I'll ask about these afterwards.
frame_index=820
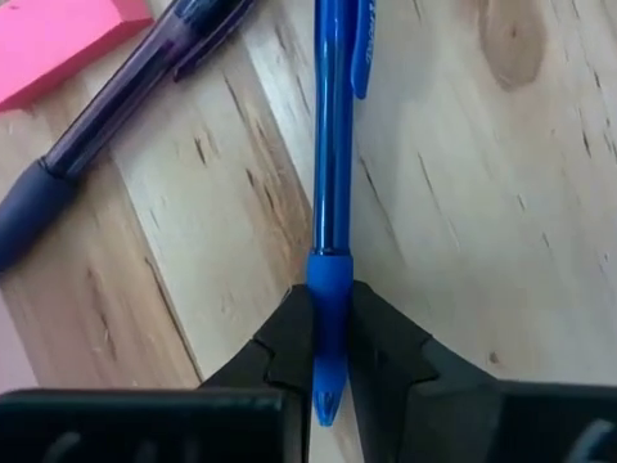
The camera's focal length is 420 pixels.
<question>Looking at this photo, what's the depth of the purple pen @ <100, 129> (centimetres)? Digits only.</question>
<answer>9.4</answer>
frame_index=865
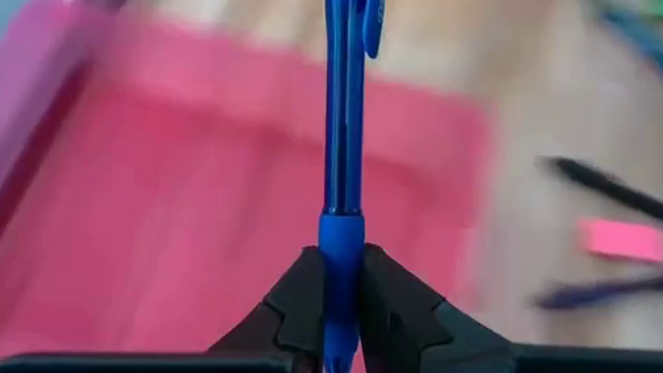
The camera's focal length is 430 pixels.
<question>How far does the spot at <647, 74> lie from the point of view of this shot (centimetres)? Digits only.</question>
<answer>31.9</answer>
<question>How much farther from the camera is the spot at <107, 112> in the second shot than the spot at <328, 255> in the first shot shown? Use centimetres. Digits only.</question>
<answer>18.0</answer>
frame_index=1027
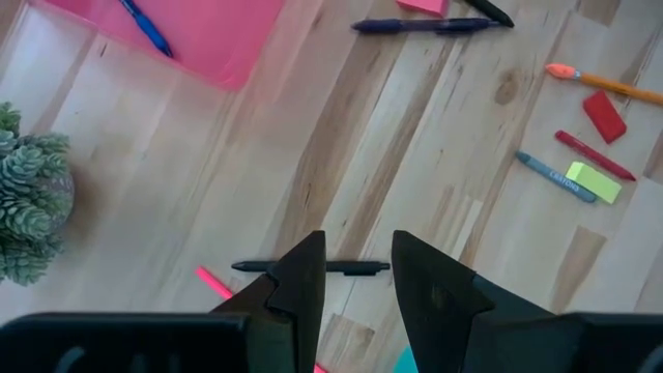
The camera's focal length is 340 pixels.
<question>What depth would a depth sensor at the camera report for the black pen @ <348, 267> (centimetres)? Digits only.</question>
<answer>31.4</answer>
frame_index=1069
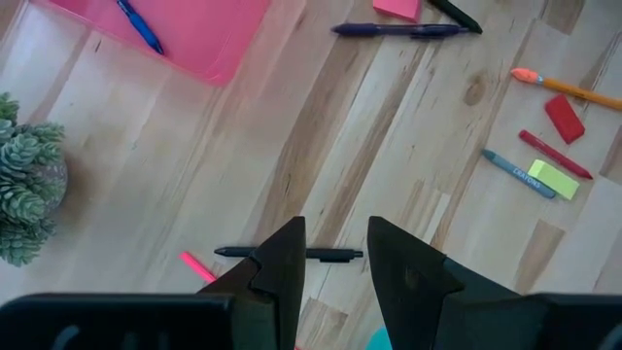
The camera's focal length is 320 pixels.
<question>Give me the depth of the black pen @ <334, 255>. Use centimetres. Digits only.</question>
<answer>31.4</answer>
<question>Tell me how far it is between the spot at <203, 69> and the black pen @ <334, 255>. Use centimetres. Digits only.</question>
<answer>22.9</answer>
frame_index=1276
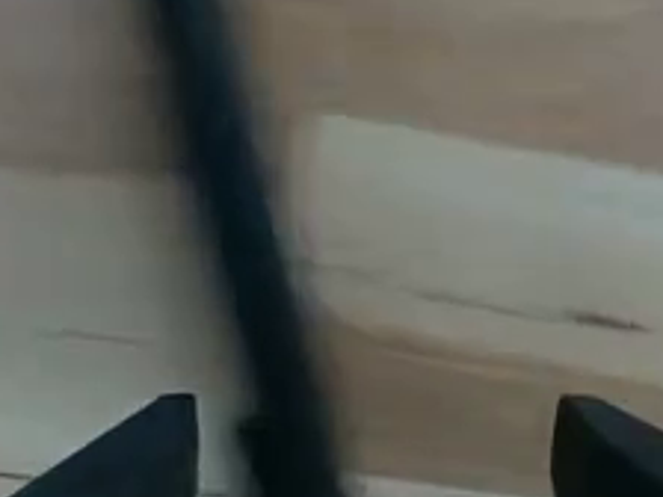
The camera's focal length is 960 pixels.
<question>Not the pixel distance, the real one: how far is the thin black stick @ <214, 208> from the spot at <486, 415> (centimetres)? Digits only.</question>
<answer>4.4</answer>
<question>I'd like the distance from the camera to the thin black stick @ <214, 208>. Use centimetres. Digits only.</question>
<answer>11.6</answer>
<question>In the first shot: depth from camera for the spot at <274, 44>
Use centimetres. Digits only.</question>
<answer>10.1</answer>
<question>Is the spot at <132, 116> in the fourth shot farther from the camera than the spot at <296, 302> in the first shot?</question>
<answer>yes</answer>
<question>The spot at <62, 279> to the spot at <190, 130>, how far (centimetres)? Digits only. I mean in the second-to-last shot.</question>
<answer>19.2</answer>
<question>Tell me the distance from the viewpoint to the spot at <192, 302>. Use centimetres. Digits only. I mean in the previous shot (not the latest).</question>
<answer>3.5</answer>
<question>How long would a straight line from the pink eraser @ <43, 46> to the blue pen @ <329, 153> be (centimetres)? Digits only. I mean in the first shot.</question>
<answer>7.0</answer>
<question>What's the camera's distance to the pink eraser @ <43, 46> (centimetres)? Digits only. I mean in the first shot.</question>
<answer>9.2</answer>
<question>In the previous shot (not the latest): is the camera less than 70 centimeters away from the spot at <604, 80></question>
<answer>yes</answer>
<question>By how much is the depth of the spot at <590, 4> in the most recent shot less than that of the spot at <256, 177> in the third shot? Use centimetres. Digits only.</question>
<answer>20.3</answer>
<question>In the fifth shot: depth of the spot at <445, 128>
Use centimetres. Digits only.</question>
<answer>11.6</answer>
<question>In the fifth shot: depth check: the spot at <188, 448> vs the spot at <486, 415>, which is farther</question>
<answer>spot at <486, 415></answer>
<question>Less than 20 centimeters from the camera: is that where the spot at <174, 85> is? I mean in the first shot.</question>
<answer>yes</answer>
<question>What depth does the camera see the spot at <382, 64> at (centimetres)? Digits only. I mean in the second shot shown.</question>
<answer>30.4</answer>
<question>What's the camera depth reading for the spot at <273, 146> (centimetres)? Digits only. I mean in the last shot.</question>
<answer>11.5</answer>
